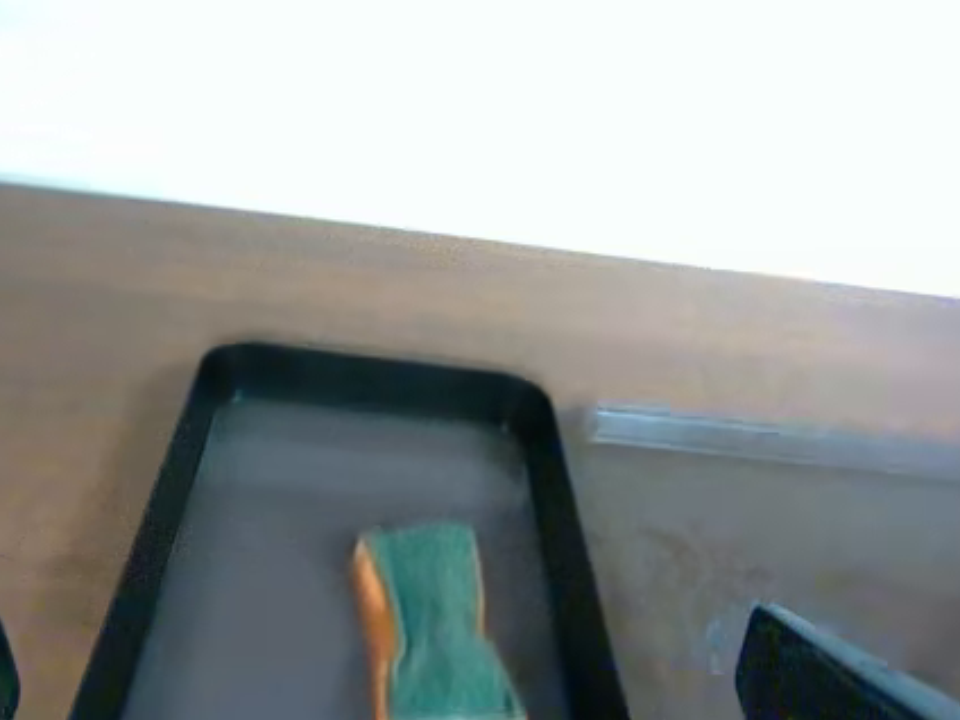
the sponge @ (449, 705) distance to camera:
10 in
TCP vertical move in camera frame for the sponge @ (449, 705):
down
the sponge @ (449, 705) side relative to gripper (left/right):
right
